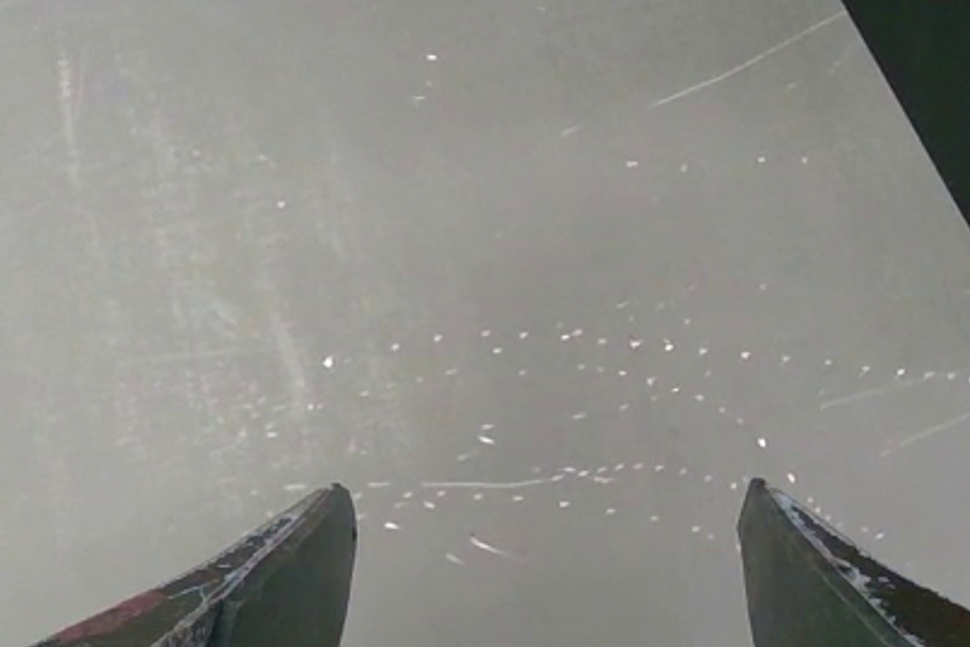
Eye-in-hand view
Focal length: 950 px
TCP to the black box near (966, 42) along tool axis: 0.202m
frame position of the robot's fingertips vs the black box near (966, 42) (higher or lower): Lower
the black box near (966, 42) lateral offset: Right 0.133m
